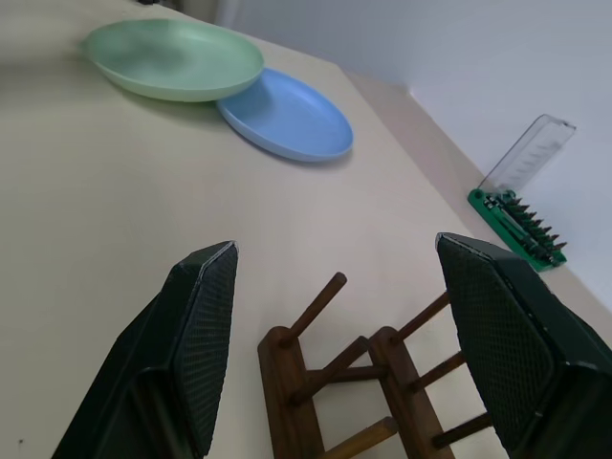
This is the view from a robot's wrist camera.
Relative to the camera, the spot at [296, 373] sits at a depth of 23.8 cm.
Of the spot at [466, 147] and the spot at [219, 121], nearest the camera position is the spot at [219, 121].
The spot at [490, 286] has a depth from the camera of 7.5 cm.
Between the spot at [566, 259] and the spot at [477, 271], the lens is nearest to the spot at [477, 271].
